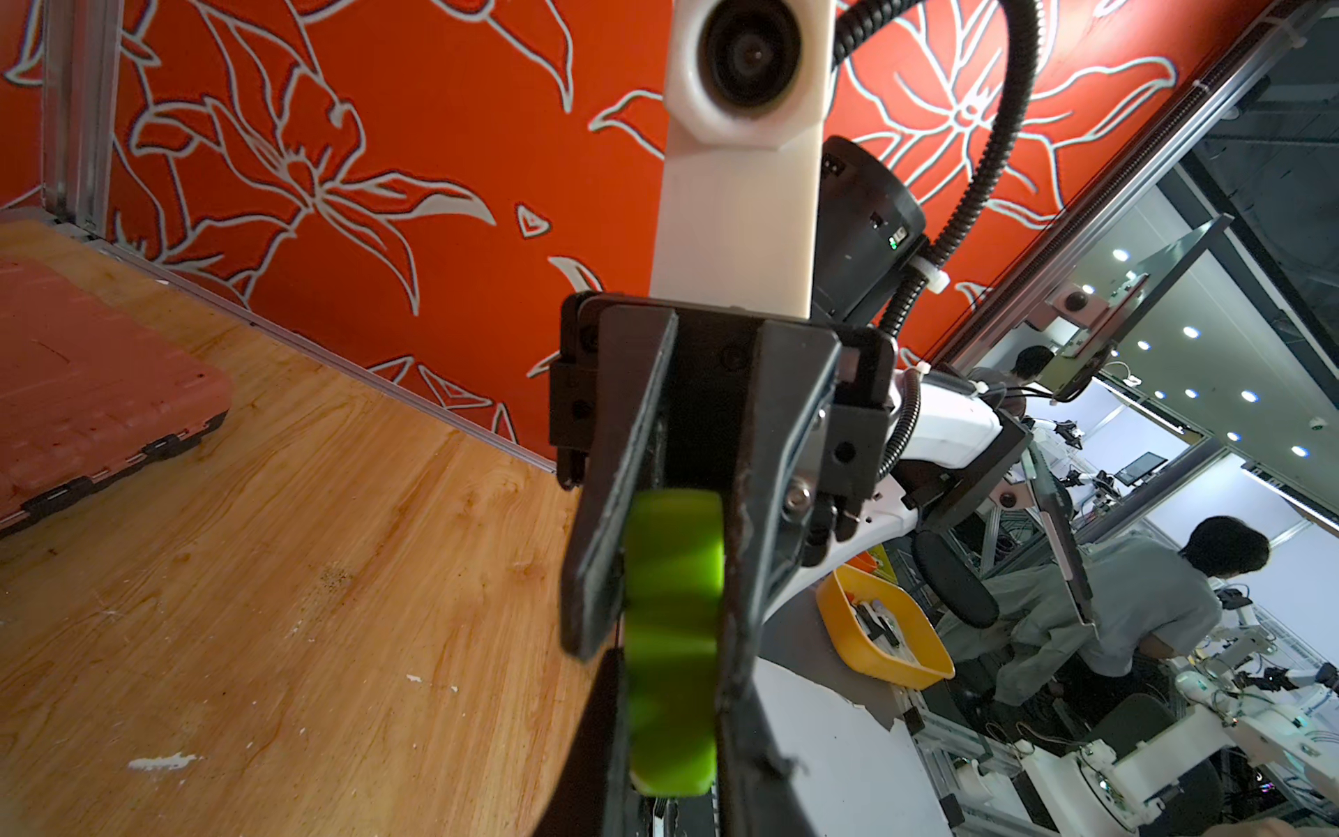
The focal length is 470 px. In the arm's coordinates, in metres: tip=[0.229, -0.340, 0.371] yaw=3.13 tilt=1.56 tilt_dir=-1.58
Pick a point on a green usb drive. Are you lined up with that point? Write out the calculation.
Green usb drive: pixel (674, 623)
Where the gripper would land if lowered vertically: (677, 670)
Error right in the picture ≈ -0.010 m
Error up in the picture ≈ -0.004 m
Picture right, in the arm's axes = (cos(yaw), sin(yaw)) = (cos(3.13), sin(3.13)) = (-1.000, 0.012)
Picture up, in the arm's axes = (-sin(yaw), cos(yaw)) = (-0.012, -1.000)
Move = error right * picture right + error up * picture up = -0.010 * (-1.000, 0.012) + (-0.004) * (-0.012, -1.000) = (0.010, 0.004) m
New position = tip + move = (0.229, -0.340) + (0.010, 0.004) = (0.239, -0.336) m
Distance to move = sqrt(0.010^2 + 0.004^2) = 0.011 m
Lined up (within 0.02 m)? 0.011 < 0.02, so yes
